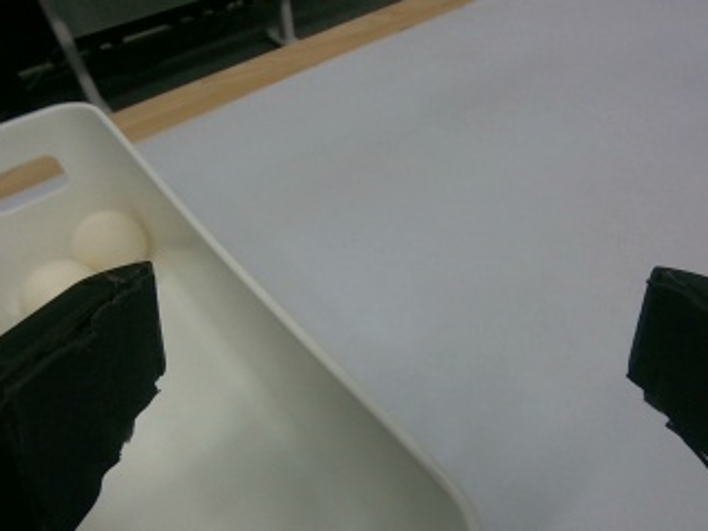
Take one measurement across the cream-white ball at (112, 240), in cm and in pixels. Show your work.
Actual size ≈ 4.2 cm
Edge pixels: (71, 240), (147, 240)
Apparent size = 147 − 71 = 76 px
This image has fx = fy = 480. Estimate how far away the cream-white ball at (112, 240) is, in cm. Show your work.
Distance from the camera = focal length × actual size / apparent size = 480 × 4.2 / 76 = 26.5 cm
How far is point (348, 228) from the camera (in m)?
0.310
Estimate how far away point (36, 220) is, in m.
0.265
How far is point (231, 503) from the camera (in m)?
0.202
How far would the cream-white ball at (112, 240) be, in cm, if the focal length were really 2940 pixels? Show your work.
Distance from the camera = focal length × actual size / apparent size = 2940 × 4.2 / 76 = 162.5 cm
